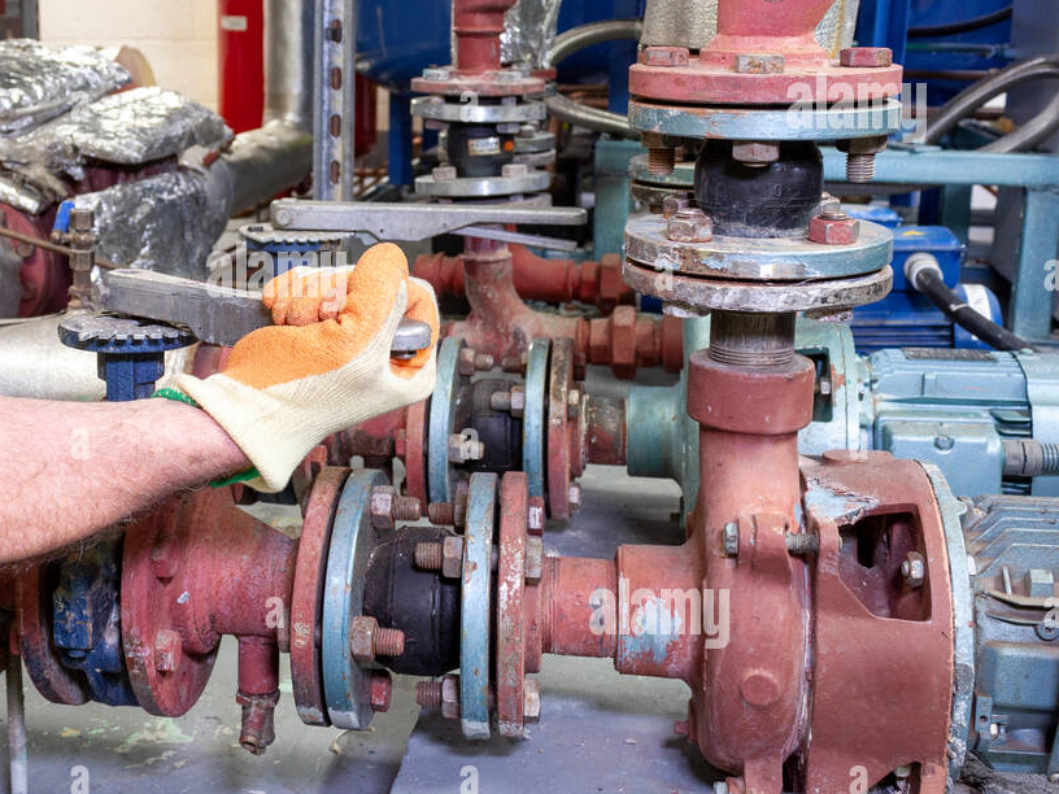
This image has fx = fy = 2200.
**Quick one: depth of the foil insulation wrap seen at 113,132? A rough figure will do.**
305 cm.

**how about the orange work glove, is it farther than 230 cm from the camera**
No.

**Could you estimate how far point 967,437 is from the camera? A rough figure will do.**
218 cm.

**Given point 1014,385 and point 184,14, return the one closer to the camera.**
Point 1014,385.

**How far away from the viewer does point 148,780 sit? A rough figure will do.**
217 cm.

